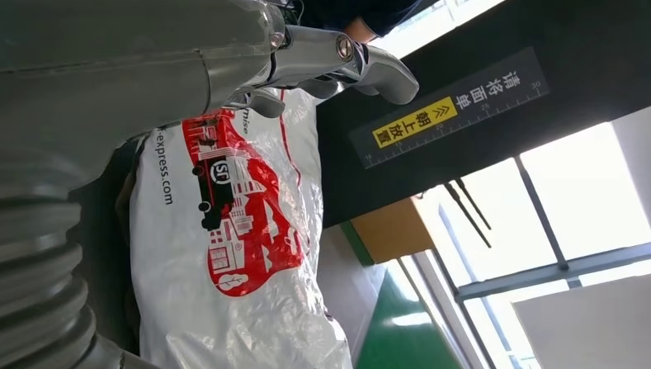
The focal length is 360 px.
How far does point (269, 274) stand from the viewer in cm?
22.2

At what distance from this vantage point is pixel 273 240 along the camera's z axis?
0.731 feet

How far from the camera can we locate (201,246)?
0.217 m

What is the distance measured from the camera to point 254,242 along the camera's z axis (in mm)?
221
